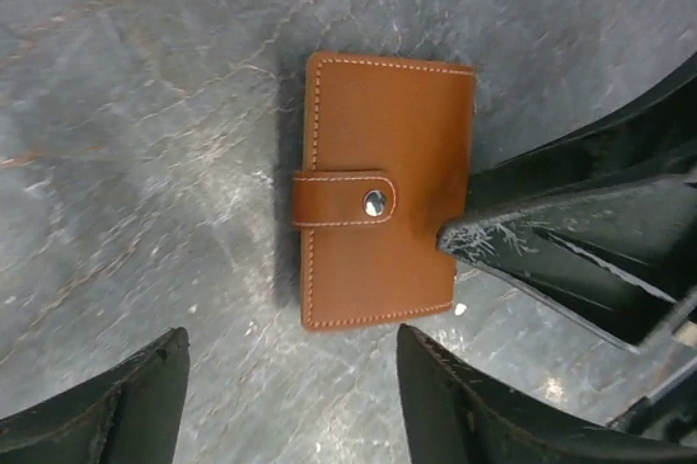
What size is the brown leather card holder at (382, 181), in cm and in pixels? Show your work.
Real size ~ 10.3 cm
Edge pixels: (370, 324), (390, 59)
Size in the image = sqrt((390 - 370)**2 + (324 - 59)**2) = 266 px
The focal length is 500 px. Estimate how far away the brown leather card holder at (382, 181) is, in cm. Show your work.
Distance from the camera = focal length * real size / size in the image = 500 * 10.3 / 266 = 19.4 cm
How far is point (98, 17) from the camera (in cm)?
15.6
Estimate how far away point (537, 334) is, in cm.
28.3
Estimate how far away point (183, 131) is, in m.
0.176
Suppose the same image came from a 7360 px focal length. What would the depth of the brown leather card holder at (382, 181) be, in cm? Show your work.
Distance from the camera = focal length * real size / size in the image = 7360 * 10.3 / 266 = 285.0 cm
